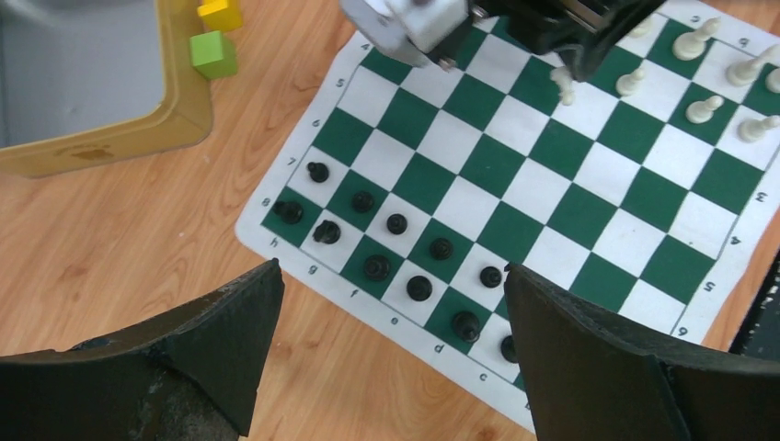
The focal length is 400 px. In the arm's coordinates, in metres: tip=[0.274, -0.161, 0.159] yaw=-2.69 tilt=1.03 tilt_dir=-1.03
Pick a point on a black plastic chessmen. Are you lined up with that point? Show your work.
Black plastic chessmen: pixel (418, 285)
Spot straight below the gripper: (419, 275)
Gap right in the picture ≈ -0.001 m
Gap up in the picture ≈ -0.006 m
Picture right, in the arm's axes = (cos(yaw), sin(yaw)) = (cos(-2.69), sin(-2.69)) = (-0.900, -0.436)
Picture up, in the arm's axes = (-sin(yaw), cos(yaw)) = (0.436, -0.900)
Move = gap right · picture right + gap up · picture up = -0.001 · (-0.900, -0.436) + (-0.006) · (0.436, -0.900) = (-0.002, 0.006) m
New position = tip + move = (0.274, -0.161) + (-0.002, 0.006) = (0.272, -0.155) m
Length of the move = √((-0.002)² + 0.006²) = 0.006 m
Lined up (within 0.02 m)? 0.006 < 0.02, so yes
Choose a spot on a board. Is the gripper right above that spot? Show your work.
Board: pixel (594, 190)
Spot straight below the gripper: (419, 275)
Gap right in the picture ≈ 0.127 m
Gap up in the picture ≈ 0.064 m
Picture right, in the arm's axes = (cos(yaw), sin(yaw)) = (cos(-2.69), sin(-2.69)) = (-0.900, -0.436)
Picture up, in the arm's axes = (-sin(yaw), cos(yaw)) = (0.436, -0.900)
Move = gap right · picture right + gap up · picture up = 0.127 · (-0.900, -0.436) + 0.064 · (0.436, -0.900) = (-0.086, -0.113) m
New position = tip + move = (0.274, -0.161) + (-0.086, -0.113) = (0.188, -0.274) m
Length of the move = √((-0.086)² + (-0.113)²) = 0.142 m
Lined up (within 0.02 m)? 0.142 ≥ 0.02, so no
